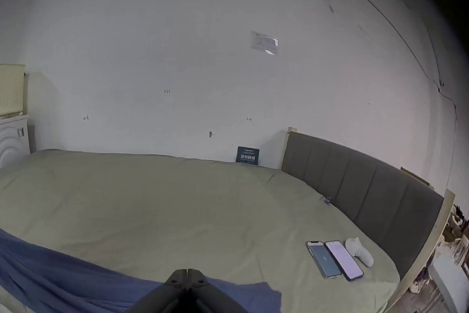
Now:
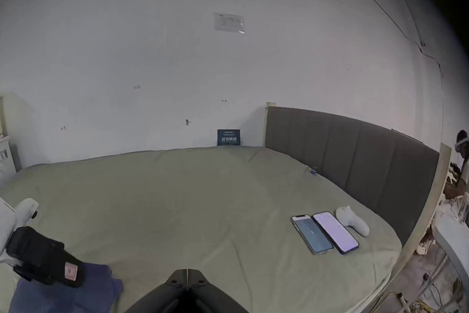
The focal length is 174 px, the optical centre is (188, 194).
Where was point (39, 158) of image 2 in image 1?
[56, 144]
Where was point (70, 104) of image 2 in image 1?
[97, 95]
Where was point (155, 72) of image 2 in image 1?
[188, 79]
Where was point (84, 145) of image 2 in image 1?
[104, 138]
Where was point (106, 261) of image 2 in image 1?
[130, 261]
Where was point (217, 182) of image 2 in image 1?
[239, 198]
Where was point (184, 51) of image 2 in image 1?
[218, 64]
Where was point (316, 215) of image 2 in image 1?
[328, 242]
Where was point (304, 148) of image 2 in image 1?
[321, 177]
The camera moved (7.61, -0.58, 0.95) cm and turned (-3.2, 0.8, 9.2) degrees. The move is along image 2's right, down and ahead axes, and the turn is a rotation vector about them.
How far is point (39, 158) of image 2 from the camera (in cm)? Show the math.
Match in image 1: (56, 144)
Lens distortion: too large to triangulate
Depth ≈ 115.7 cm
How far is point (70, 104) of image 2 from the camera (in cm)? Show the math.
Match in image 1: (97, 95)
Lens distortion: too large to triangulate
Depth ≈ 100.8 cm
